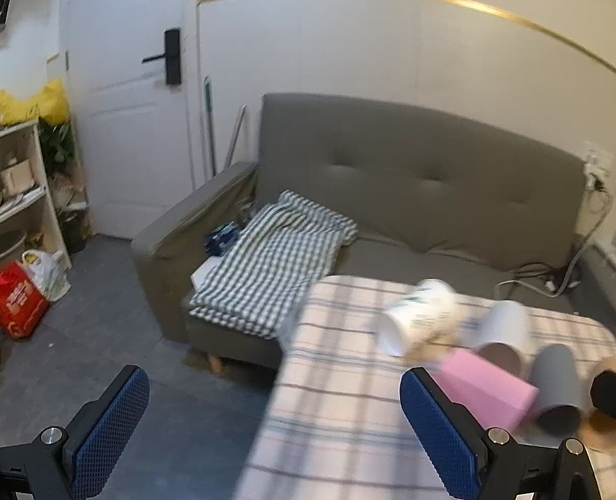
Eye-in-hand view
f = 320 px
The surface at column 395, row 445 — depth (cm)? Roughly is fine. Approx. 23 centimeters.
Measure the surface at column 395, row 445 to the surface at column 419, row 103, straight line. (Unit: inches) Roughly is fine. Approx. 39 inches.
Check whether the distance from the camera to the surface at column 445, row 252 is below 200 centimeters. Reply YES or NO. YES.
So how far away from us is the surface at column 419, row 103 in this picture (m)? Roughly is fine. Approx. 0.93 meters.
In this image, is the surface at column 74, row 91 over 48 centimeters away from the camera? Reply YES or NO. YES.
